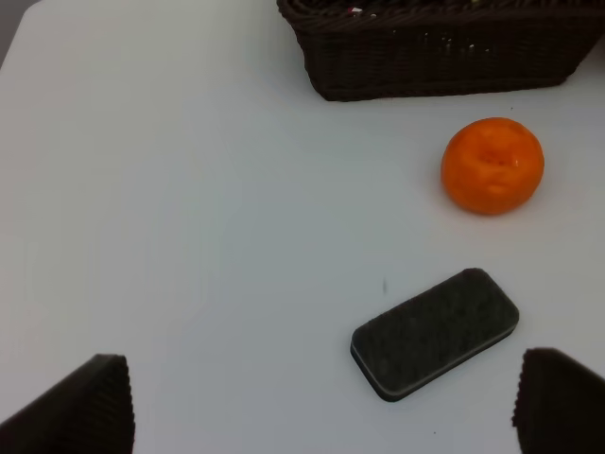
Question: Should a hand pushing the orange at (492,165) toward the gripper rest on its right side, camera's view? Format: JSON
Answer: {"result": "yes"}

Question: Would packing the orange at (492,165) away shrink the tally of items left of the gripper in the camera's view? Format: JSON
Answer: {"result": "no"}

